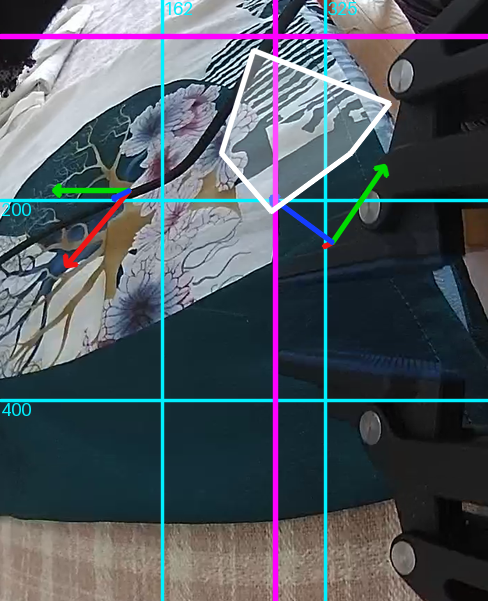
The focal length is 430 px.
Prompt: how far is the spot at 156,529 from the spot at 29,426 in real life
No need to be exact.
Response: 9cm

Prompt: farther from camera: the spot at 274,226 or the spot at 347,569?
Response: the spot at 274,226

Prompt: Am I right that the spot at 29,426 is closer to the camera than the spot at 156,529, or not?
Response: no

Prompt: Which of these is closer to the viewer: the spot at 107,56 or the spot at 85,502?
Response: the spot at 85,502

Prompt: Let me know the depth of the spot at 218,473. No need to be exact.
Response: 13cm

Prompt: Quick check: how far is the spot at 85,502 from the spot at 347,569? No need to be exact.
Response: 10cm

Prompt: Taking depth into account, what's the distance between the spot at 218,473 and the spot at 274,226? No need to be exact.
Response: 9cm

